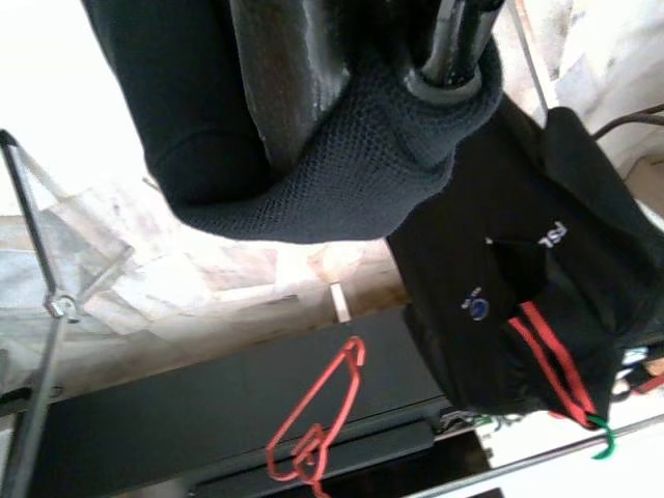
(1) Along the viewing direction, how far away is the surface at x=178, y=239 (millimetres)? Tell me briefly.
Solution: Along the camera's viewing axis, the surface at x=178, y=239 is 1170 mm out.
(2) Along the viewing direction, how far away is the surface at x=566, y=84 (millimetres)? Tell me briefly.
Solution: Along the camera's viewing axis, the surface at x=566, y=84 is 1074 mm out.
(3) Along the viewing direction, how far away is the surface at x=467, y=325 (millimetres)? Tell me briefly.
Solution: Along the camera's viewing axis, the surface at x=467, y=325 is 636 mm out.
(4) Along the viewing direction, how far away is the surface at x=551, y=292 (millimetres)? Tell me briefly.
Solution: Along the camera's viewing axis, the surface at x=551, y=292 is 546 mm out.
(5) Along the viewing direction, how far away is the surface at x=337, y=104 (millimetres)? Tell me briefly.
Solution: Along the camera's viewing axis, the surface at x=337, y=104 is 62 mm out.
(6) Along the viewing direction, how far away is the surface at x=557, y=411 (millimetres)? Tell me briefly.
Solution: Along the camera's viewing axis, the surface at x=557, y=411 is 522 mm out.
